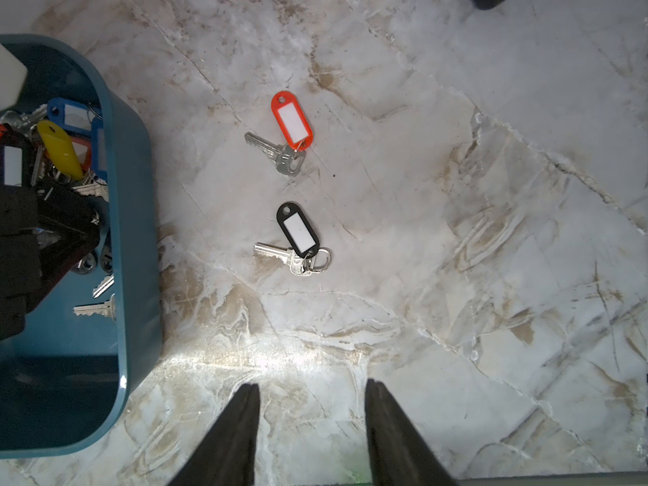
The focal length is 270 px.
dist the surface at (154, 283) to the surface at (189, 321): 4 cm.
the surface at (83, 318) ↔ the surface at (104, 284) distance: 3 cm.
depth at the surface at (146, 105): 22 cm.
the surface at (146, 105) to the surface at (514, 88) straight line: 31 cm.
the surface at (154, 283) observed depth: 21 cm.
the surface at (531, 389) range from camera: 25 cm.
